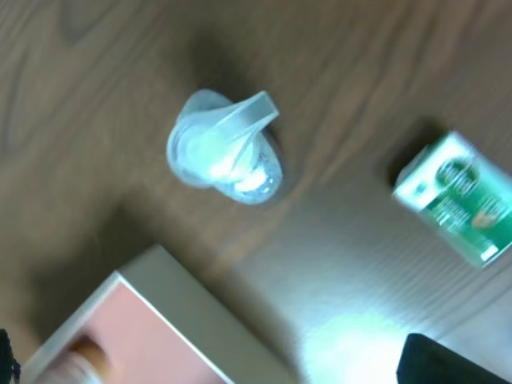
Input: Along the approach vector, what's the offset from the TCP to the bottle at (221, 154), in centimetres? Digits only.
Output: 11.7
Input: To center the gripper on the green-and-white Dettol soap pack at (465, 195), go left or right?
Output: right
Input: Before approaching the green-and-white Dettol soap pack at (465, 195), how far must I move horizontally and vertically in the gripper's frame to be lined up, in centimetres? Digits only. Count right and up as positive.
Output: (19.0, -3.4)
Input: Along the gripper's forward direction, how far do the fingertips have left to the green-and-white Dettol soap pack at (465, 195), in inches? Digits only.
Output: 7.8
